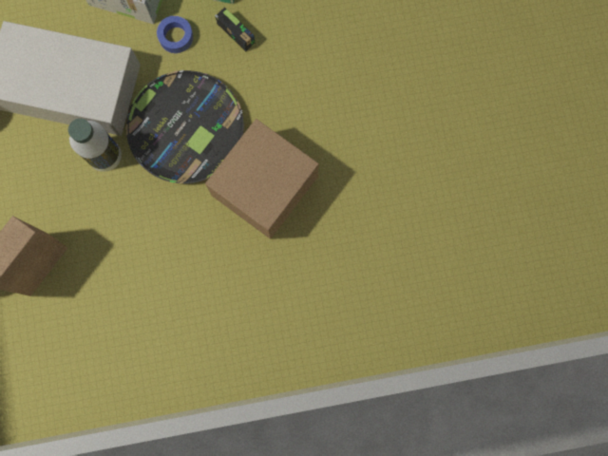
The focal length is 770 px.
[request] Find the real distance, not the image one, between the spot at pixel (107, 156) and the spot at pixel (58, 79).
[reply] 13.0 cm
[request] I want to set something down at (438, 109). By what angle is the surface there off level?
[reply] 0°
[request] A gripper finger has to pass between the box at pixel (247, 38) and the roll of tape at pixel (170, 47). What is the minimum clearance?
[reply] 3.9 cm
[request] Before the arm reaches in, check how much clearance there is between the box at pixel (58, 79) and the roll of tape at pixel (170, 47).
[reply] 4.2 cm
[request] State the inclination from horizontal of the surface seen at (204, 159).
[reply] 0°
